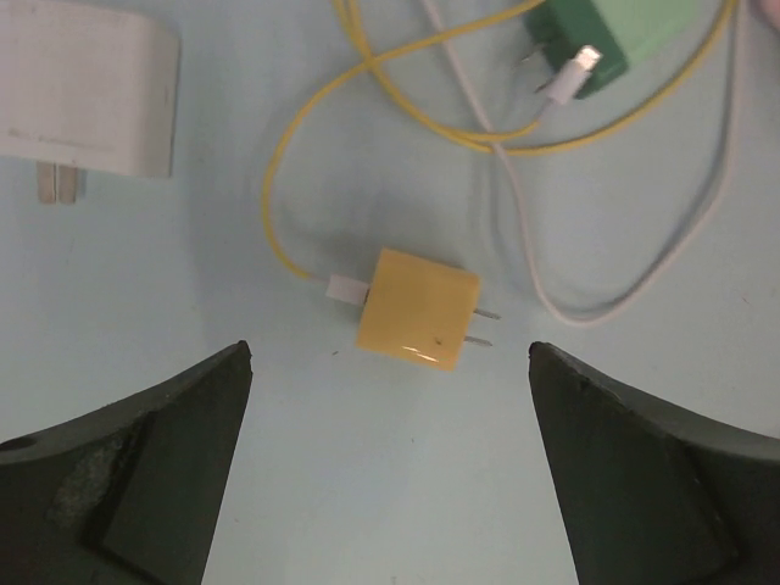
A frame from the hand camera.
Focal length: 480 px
Query: If a curtain were drawn across the photo starting from the right edge, would the green charger be hidden before the centre is?
Result: Yes.
Query: Scanning the photo from top to bottom, which of the yellow charger plug or the green charger would you reach last?
Result: The yellow charger plug.
Query: Would a rightward sideways sweep of the gripper, in the camera's view, be the direction that could clip the green charger?
Result: Yes.
Query: Cropping away the lower part of the picture bit by bit, which of the yellow charger plug or the green charger is the last to remain?
Result: The green charger.
